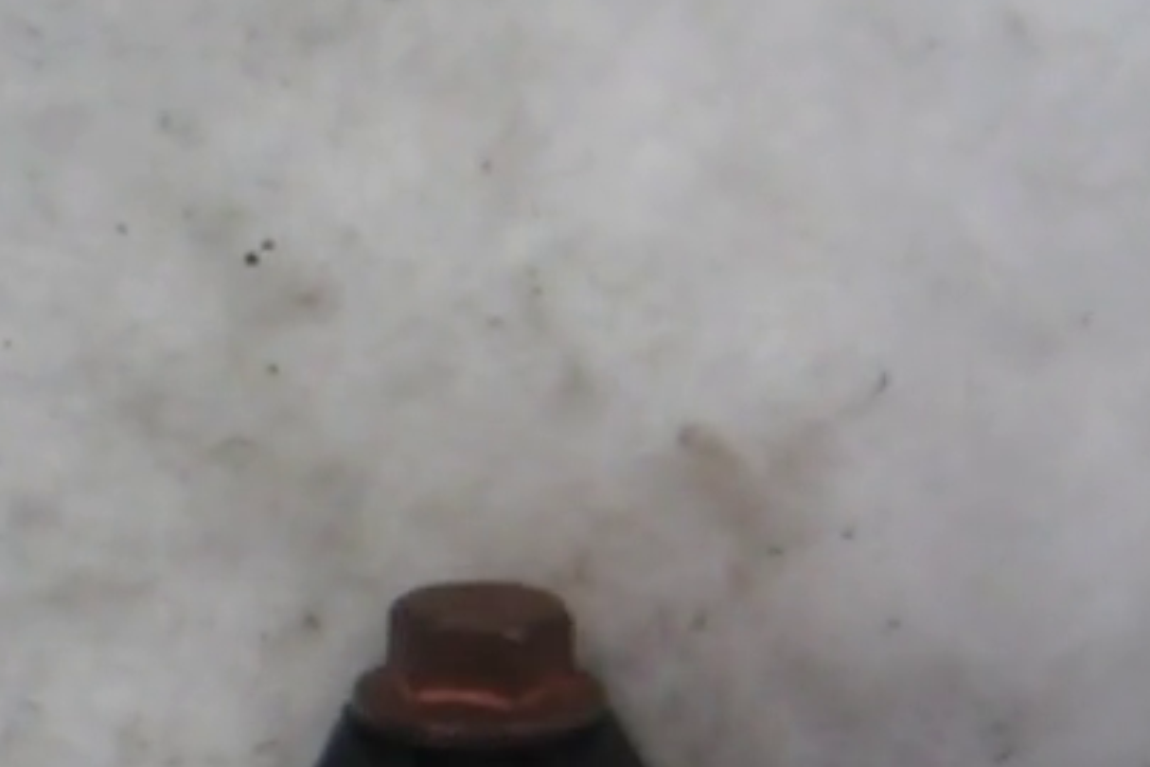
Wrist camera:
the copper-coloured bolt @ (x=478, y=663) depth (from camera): 10.9 cm
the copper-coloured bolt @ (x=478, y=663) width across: 1.7 cm
